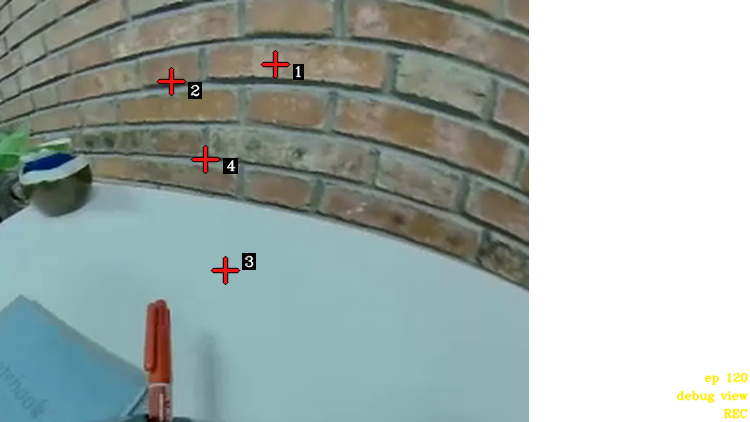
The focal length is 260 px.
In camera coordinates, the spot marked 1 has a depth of 36.1 centimetres.
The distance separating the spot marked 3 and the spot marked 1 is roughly 28.6 centimetres.
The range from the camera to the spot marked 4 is 45.1 centimetres.
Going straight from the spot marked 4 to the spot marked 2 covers 13.9 centimetres.
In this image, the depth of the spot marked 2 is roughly 40.9 centimetres.
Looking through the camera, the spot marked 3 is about 21.9 centimetres away.
